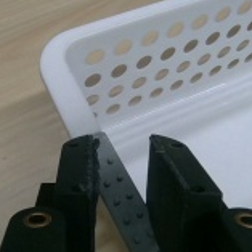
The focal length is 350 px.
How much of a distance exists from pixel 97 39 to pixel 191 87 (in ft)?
0.294

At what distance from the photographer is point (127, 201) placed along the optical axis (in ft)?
0.325

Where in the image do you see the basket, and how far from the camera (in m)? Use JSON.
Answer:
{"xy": [235, 37], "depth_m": 0.209}

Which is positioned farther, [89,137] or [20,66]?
[20,66]

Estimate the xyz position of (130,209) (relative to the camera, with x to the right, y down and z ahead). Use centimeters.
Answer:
(0.1, 2.3, 9.7)

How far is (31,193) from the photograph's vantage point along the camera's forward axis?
0.589 ft

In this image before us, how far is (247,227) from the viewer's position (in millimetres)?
70

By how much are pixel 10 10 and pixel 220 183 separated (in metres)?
0.184

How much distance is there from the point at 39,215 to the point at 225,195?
14.7cm

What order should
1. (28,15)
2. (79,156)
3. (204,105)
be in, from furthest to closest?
(28,15) > (204,105) > (79,156)

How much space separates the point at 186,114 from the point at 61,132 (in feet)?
0.255

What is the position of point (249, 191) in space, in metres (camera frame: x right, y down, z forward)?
(0.068, 0.037, 0.199)

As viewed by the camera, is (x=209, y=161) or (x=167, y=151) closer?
(x=167, y=151)

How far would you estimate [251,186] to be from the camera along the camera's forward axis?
201 millimetres

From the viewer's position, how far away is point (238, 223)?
0.235 feet

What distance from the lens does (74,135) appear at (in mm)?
117

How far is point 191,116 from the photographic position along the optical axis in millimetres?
220

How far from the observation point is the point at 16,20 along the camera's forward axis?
0.795ft
